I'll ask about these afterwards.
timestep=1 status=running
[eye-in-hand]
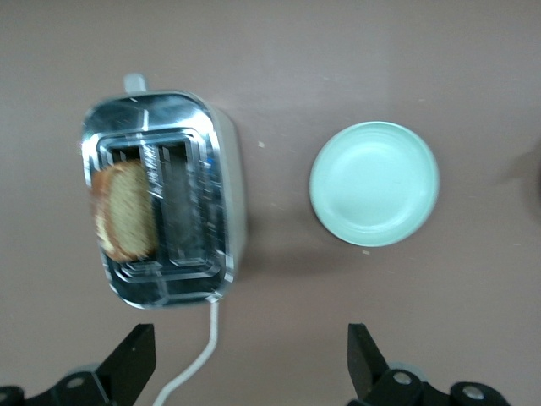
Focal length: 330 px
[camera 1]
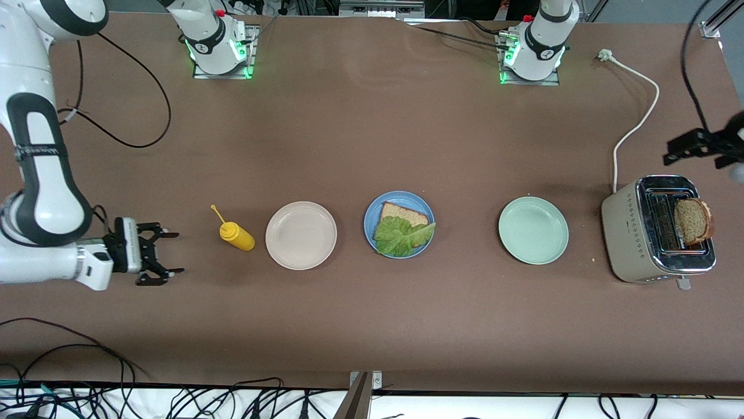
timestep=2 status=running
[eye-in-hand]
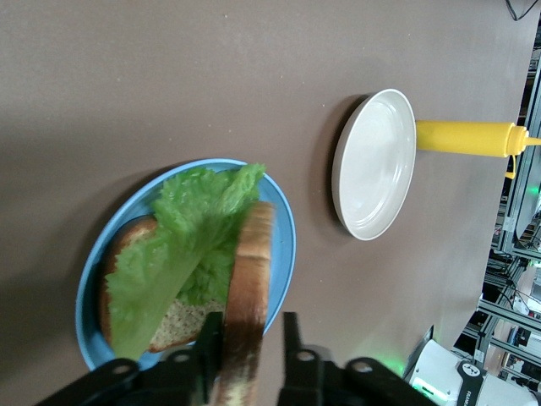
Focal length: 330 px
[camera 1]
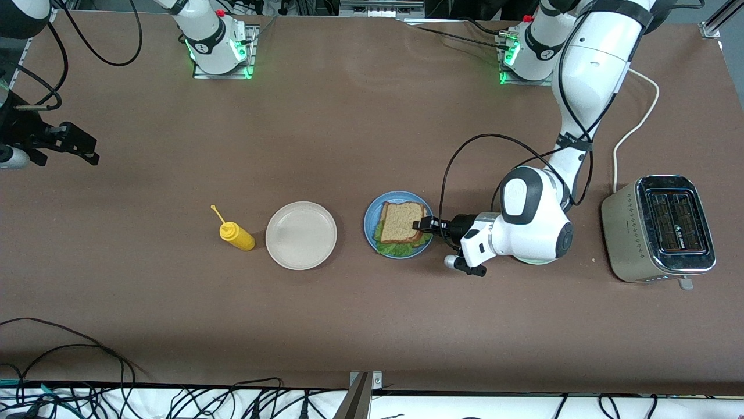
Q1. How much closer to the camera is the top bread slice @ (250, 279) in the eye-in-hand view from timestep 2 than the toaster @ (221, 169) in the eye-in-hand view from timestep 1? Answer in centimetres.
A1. 20.8 cm.

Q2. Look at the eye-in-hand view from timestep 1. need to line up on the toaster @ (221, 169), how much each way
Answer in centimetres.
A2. Left by 4.7 cm and up by 8.5 cm.

